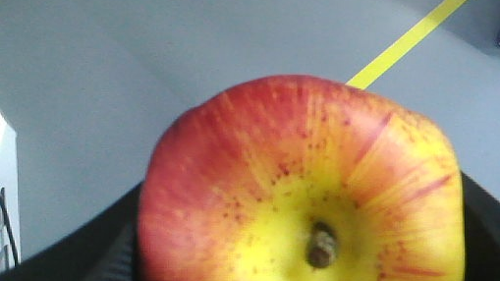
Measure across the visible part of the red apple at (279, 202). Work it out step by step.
True span ≈ 6.3 cm
Opposite edges: (139, 202), (463, 202)
Span in the image = 463 - 139 = 324 px
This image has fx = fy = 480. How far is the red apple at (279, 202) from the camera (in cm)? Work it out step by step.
Depth = focal length · true span / span in the image = 480 · 6.3 / 324 = 9.3 cm
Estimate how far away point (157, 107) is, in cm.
142.6
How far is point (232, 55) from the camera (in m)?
1.54
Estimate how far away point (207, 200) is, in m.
0.09
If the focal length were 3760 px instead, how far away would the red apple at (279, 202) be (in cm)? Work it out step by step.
Depth = focal length · true span / span in the image = 3760 · 6.3 / 324 = 73.1 cm
